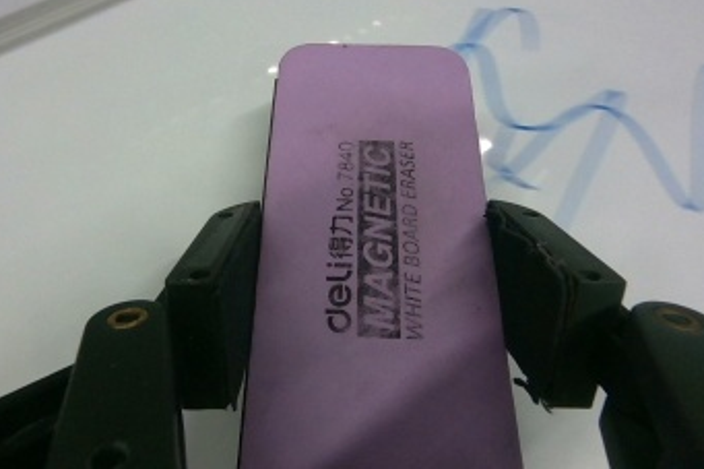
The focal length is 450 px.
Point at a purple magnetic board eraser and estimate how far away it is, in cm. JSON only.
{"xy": [376, 391], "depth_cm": 7.7}
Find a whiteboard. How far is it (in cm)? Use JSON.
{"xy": [77, 149], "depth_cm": 14.5}
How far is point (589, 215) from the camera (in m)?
0.129
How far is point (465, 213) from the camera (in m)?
0.090
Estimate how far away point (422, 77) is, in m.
0.103
